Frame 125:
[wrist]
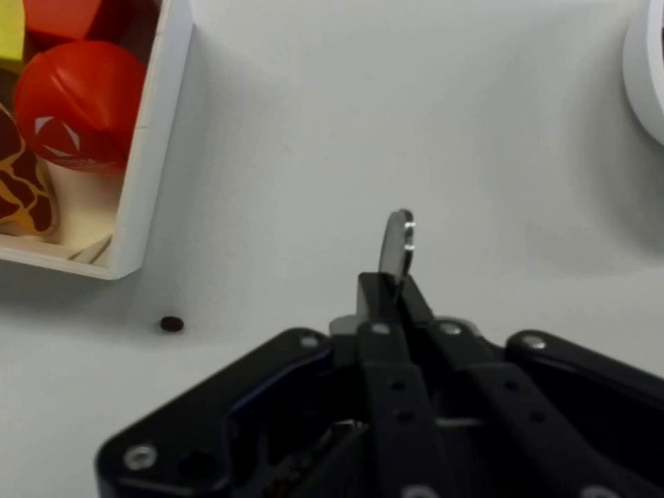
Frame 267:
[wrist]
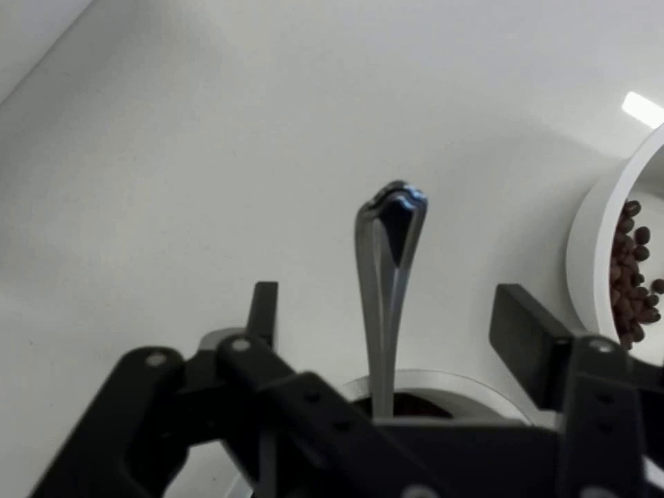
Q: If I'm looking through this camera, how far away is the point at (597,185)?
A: 26 cm
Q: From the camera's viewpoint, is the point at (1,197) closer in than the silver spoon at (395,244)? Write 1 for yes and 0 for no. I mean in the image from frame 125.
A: 0
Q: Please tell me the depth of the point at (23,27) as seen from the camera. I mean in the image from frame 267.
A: 17 cm
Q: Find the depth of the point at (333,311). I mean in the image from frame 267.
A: 24 cm
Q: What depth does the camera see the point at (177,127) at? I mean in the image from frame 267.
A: 22 cm
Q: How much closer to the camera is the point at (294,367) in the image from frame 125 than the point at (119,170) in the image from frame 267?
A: 10 cm
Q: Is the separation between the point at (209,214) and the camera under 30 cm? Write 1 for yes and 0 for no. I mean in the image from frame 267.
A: 1
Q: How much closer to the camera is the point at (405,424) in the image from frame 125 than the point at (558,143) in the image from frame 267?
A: 19 cm
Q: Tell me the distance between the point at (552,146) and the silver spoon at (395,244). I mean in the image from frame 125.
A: 18 cm
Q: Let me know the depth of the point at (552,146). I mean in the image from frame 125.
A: 30 cm
